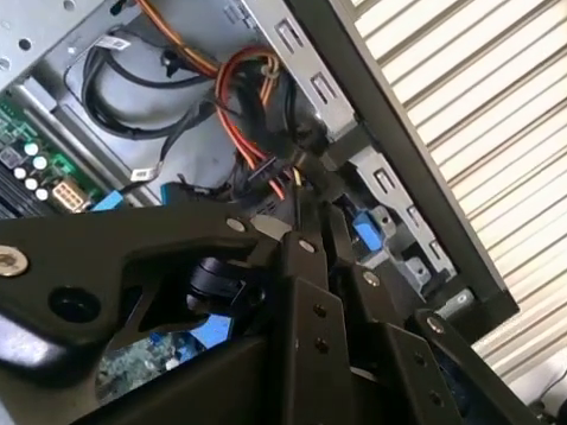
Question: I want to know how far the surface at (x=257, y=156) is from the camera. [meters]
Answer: 0.210 meters.

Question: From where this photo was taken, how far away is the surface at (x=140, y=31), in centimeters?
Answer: 31.9 centimeters.

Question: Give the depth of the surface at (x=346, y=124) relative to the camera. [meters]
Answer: 0.189 meters.

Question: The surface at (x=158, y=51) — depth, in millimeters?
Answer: 325 millimeters.

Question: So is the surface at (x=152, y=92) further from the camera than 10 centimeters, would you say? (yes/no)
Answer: Yes.

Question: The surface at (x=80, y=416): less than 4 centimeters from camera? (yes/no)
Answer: No.

